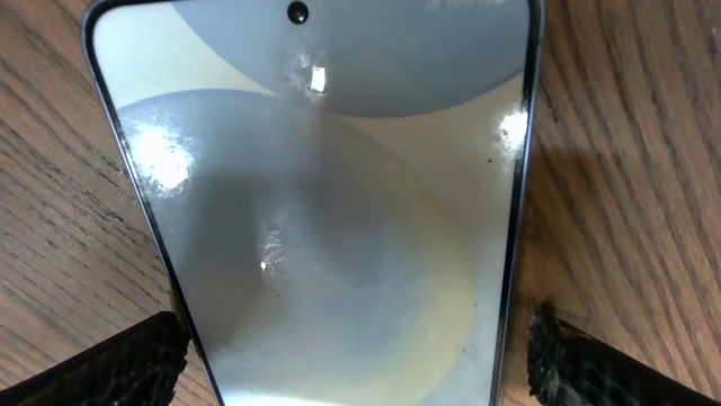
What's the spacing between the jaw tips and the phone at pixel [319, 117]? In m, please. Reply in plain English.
roughly 0.056 metres
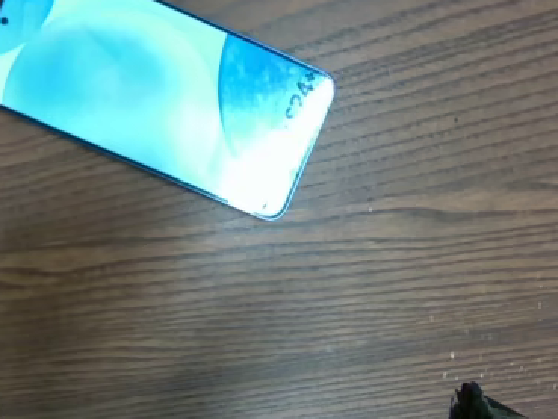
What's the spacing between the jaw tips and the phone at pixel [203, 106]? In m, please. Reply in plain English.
roughly 0.165 metres
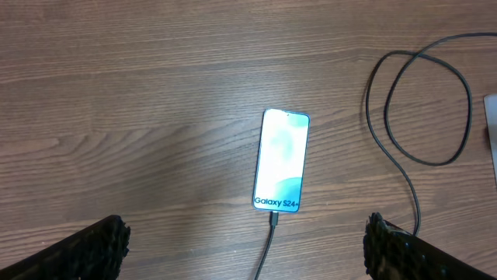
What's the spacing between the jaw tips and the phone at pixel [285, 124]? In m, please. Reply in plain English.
roughly 0.317 metres
